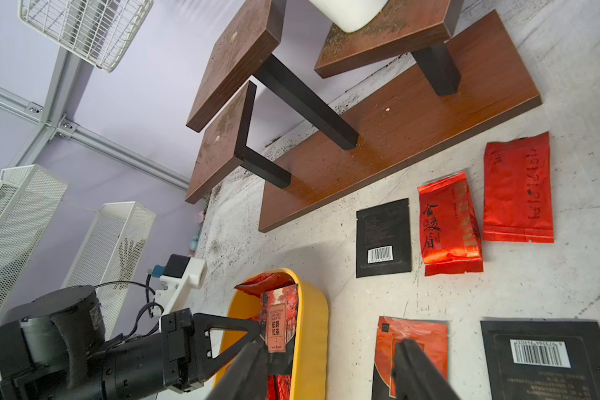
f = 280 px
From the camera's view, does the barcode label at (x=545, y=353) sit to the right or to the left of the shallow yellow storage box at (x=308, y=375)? right
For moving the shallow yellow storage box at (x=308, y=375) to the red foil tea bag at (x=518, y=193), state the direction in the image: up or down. up
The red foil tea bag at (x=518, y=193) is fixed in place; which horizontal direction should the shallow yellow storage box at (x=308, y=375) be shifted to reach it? right
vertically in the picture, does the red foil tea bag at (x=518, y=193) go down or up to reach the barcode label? down
